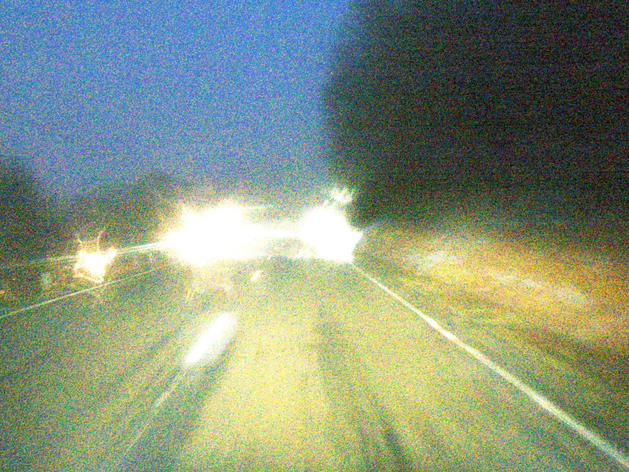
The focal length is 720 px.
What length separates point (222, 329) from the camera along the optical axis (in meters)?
10.8

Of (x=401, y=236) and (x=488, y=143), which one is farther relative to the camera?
(x=401, y=236)

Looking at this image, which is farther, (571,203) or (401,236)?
(401,236)

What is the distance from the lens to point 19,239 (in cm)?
7681

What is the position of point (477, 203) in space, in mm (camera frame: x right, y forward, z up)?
(5997, 26655, 1154)

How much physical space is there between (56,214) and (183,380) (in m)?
76.1

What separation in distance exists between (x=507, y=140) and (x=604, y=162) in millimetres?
8760

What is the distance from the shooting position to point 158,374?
7.38 meters

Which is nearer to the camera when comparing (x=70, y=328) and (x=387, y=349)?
(x=387, y=349)

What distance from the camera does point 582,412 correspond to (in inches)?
248

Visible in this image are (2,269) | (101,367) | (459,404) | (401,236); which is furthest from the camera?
(401,236)

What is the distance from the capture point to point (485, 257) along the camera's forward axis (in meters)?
18.3

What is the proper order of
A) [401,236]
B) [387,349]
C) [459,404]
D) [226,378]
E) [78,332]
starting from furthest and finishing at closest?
[401,236] → [78,332] → [387,349] → [226,378] → [459,404]

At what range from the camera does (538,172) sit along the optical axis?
2238 cm

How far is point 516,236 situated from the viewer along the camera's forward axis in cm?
1763

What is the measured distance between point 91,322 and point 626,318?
776cm

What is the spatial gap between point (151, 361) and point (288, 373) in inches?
65.0

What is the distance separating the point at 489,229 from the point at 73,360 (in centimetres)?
1473

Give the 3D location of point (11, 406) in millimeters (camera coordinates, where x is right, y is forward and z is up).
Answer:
(-2547, 6132, -1362)

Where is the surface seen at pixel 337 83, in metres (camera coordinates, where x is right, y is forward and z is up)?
(1.07, 34.09, 6.86)

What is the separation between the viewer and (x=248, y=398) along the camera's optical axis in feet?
21.2

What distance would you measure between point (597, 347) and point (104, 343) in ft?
20.1

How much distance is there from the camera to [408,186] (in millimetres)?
45431
